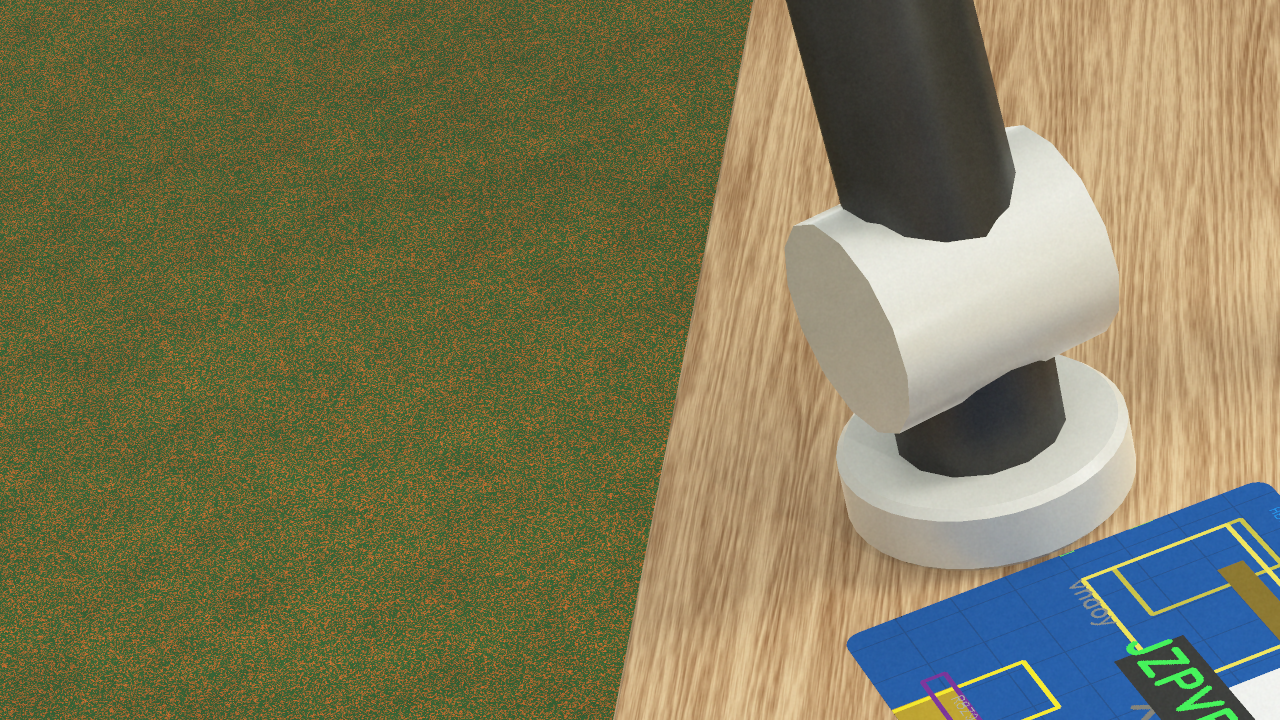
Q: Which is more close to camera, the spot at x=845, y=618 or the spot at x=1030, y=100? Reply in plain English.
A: It's the spot at x=845, y=618.
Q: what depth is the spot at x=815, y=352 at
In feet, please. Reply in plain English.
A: It's roughly 6.2 feet from the lens.
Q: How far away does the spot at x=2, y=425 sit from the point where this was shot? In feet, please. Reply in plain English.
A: 11.1 feet from the camera.
